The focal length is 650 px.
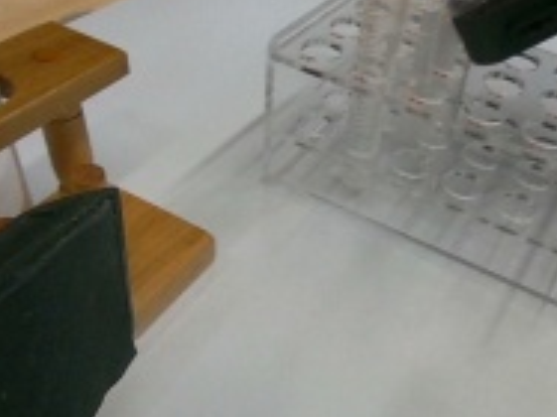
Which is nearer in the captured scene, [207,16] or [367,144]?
[367,144]

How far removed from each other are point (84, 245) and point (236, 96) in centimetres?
28.8

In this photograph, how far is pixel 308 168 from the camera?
0.994 feet

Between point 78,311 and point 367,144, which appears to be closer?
point 78,311

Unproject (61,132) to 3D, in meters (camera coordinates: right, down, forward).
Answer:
(-0.074, -0.027, 0.236)

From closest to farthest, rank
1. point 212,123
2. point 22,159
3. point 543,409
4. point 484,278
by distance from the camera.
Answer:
point 543,409 < point 484,278 < point 22,159 < point 212,123

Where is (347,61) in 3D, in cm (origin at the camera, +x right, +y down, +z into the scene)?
(2.8, -6.0, 26.0)

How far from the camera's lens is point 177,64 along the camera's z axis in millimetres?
383

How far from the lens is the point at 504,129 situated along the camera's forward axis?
0.756ft

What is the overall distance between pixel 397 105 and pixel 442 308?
84 mm

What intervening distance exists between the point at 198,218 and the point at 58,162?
0.067 metres

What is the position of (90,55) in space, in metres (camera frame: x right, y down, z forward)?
(-0.061, -0.051, 0.223)

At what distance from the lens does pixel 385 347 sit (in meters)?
0.243

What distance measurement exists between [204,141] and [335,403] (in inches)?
6.17

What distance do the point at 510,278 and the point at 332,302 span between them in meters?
0.078

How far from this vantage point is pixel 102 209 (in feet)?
0.279

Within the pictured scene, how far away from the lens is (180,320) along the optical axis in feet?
0.823

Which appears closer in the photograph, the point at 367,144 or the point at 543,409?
the point at 543,409

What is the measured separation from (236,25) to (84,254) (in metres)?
0.361

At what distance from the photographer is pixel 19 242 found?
0.077 metres

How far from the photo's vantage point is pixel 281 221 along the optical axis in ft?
0.955

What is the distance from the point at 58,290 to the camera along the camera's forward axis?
0.077 m

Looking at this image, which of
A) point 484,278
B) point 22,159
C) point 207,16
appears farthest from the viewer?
point 207,16
